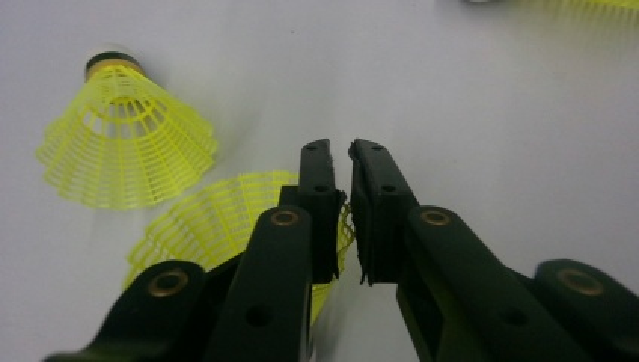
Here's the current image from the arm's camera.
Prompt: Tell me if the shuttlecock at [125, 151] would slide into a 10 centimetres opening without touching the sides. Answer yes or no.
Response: yes

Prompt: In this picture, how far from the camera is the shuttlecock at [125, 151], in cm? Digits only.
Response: 16.3

